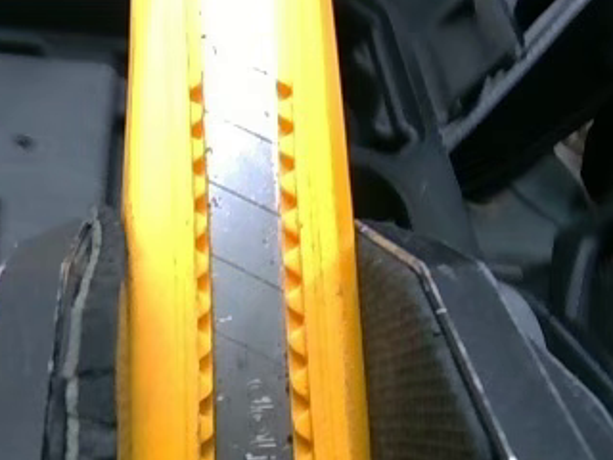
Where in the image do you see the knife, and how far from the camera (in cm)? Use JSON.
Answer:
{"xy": [234, 79], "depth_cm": 10.2}

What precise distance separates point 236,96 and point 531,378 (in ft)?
0.179

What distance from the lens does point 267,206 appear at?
0.094 meters

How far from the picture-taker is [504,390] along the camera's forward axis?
2.48 inches

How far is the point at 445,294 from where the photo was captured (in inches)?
2.82

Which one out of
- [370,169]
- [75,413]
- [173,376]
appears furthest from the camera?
[370,169]

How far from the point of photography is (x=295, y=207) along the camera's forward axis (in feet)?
0.309

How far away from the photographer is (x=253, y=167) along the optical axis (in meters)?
0.096

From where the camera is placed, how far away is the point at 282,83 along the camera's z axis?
0.331 ft

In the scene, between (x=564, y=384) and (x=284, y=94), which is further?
(x=284, y=94)

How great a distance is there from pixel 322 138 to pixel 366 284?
22 mm

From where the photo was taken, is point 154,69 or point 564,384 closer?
point 564,384

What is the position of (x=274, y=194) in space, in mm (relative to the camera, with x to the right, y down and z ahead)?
(-4, -4, 95)

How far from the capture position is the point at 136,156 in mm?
96

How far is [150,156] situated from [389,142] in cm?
12.9

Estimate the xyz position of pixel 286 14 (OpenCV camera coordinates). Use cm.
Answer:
(-0.3, -2.9, 10.4)

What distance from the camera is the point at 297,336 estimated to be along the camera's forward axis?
8.6 cm

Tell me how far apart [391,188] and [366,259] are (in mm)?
118
